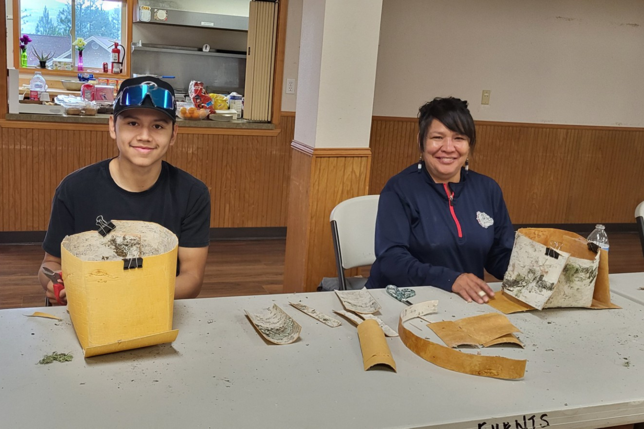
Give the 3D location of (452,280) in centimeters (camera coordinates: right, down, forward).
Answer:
(37, 19, 183)

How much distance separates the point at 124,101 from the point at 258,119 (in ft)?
9.85

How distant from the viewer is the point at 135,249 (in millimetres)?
1496

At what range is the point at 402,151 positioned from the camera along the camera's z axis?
16.1ft

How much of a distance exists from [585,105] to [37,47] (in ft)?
18.3

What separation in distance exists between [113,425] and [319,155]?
2.06 meters

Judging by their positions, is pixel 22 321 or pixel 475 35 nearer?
pixel 22 321

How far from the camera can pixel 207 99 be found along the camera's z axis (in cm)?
454

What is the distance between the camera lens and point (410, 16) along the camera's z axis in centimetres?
468

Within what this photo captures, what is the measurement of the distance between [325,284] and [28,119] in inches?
105

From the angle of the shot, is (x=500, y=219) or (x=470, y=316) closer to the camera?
(x=470, y=316)

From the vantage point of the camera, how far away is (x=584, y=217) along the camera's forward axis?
550 cm

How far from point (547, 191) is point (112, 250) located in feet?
14.9

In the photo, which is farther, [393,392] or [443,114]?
[443,114]

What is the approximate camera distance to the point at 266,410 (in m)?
1.12

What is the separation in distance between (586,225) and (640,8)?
181 centimetres

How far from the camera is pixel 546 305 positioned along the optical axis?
66.7 inches

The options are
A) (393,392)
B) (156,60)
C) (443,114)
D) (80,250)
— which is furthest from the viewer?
(156,60)

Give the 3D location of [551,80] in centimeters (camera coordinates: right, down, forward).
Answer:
(182, -107, 511)

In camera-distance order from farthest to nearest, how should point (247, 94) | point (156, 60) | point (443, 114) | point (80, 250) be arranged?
1. point (156, 60)
2. point (247, 94)
3. point (443, 114)
4. point (80, 250)

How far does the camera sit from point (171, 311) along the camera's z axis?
1.37 m

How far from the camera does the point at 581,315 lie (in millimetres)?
1696

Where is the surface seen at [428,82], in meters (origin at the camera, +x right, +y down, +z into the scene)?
(0.80, -0.99, 4.84)
